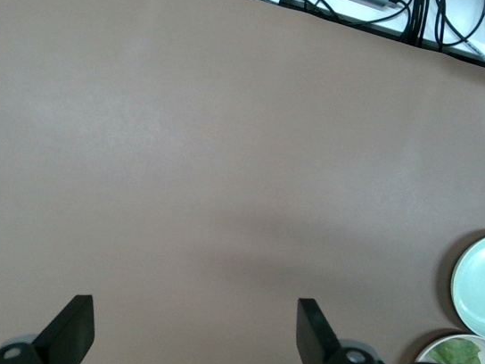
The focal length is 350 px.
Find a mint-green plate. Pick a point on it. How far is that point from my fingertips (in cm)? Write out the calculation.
Where the fingertips would meet: at (196, 315), depth ≈ 16.4 cm
Mint-green plate: at (475, 285), depth ≈ 62.1 cm
Forward = object depth − fingertip depth = 62.1 − 16.4 = 45.7 cm
Right of the fingertips ≈ 47.8 cm
Down from the fingertips ≈ 12.1 cm
Distance = √(forward² + right² + down²) = √(45.7² + 47.8² + 12.1²) = 67.2 cm
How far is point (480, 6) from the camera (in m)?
0.61
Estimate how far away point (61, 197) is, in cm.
60.5
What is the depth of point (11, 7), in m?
0.59
